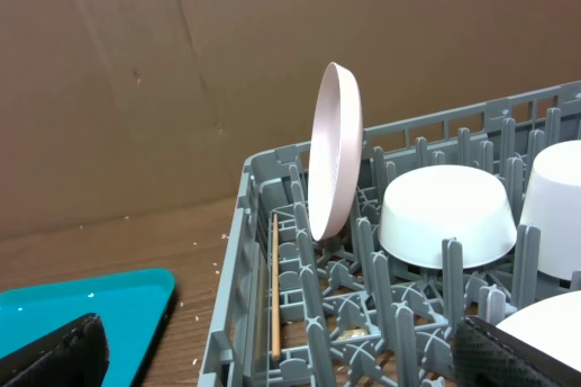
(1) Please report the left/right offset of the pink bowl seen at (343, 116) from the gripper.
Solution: right 2.0 in
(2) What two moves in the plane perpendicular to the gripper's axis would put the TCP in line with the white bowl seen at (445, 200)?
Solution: right 5.3 in and down 2.0 in
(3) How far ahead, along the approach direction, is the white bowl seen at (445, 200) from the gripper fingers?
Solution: about 7.8 in
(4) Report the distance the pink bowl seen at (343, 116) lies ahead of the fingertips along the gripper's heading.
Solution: about 9.1 in
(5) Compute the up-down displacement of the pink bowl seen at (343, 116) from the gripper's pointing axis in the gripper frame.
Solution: up 0.4 in
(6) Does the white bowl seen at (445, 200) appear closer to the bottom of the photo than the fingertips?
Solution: no
